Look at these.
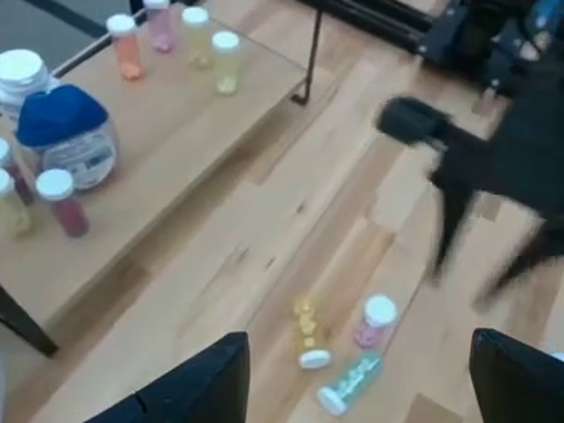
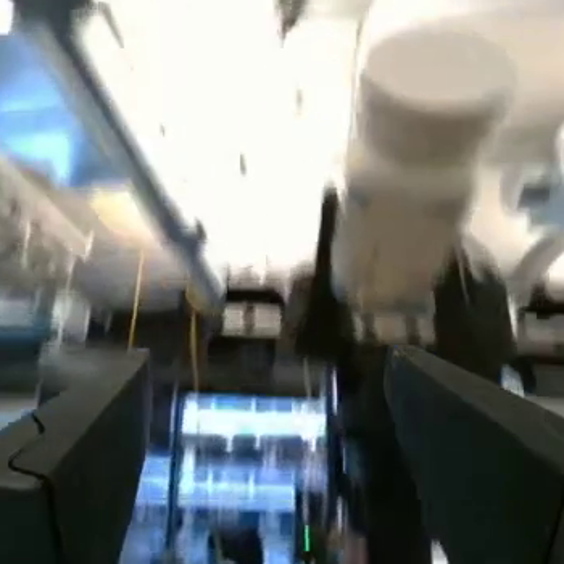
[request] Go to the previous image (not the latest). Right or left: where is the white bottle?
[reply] left
